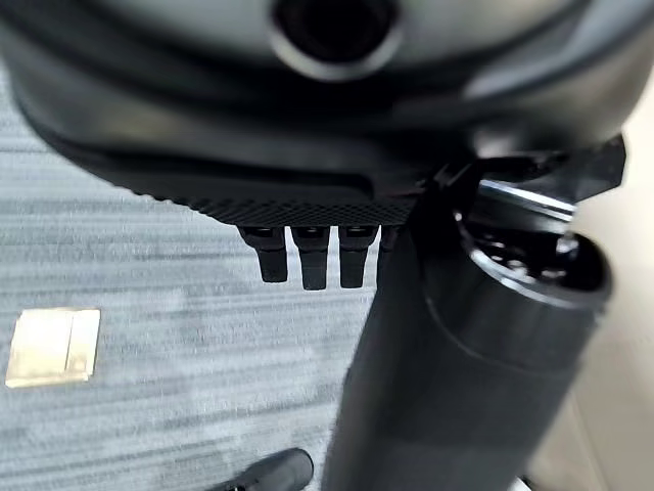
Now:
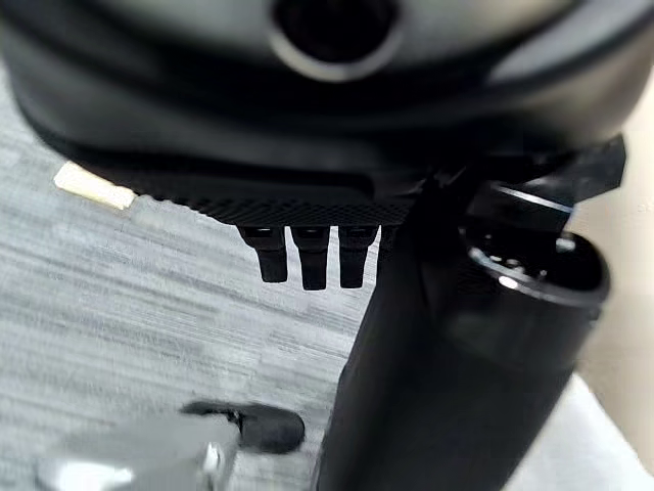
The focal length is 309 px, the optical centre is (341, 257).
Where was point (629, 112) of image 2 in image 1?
on the gripper
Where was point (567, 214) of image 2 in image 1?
on the gripper
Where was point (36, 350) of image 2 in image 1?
out of view
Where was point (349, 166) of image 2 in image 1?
on the gripper
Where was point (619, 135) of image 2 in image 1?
on the gripper
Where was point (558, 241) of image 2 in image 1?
on the gripper
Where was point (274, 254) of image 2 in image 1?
on the gripper
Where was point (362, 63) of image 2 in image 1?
on the gripper
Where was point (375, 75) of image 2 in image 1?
on the gripper
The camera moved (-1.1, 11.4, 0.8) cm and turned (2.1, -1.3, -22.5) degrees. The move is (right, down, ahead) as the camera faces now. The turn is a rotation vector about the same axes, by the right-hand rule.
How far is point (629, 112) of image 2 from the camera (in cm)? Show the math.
Same point in image 1: it moves with the camera, so can't triangulate
Depth ~ 5.7 cm
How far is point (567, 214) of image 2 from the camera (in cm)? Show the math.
Same point in image 1: it moves with the camera, so can't triangulate
Depth ~ 6.9 cm
